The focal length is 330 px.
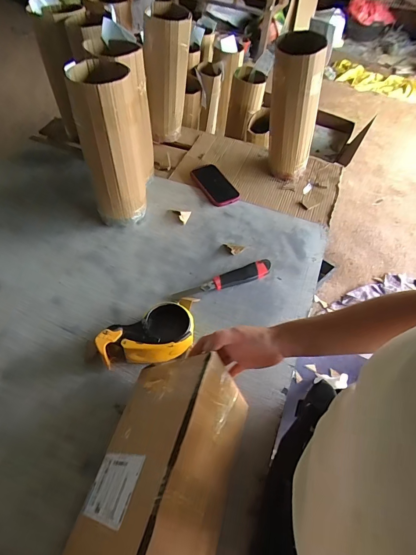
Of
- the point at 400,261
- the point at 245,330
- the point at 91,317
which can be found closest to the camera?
the point at 245,330

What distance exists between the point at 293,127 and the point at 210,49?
0.766 m

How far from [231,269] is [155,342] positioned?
0.248m

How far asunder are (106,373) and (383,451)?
484 mm

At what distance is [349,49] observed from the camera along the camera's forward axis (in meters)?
2.284

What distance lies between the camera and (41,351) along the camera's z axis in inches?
23.93

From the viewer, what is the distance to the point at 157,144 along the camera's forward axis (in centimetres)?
97.3

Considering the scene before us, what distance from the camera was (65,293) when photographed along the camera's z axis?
679mm

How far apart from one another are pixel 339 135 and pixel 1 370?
5.206ft

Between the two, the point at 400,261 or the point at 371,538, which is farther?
the point at 400,261

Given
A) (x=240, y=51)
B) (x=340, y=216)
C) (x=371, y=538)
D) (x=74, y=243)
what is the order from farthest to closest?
(x=340, y=216) > (x=240, y=51) > (x=74, y=243) > (x=371, y=538)

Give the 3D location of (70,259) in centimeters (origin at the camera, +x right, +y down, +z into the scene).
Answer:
(-30.4, -3.9, 72.4)

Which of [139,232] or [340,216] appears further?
[340,216]

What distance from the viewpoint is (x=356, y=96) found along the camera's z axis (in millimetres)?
2311

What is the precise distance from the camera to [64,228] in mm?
784

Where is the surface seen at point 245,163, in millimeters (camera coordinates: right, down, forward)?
(110, -335, 964)

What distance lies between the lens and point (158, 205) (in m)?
0.834

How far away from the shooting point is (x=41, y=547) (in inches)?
17.79

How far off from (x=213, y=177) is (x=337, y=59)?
6.866 feet

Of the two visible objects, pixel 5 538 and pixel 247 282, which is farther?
pixel 247 282

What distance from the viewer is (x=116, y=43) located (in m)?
0.660

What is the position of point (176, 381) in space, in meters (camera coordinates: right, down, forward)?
(-0.042, 0.139, 0.436)

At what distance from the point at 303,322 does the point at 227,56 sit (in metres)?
1.237
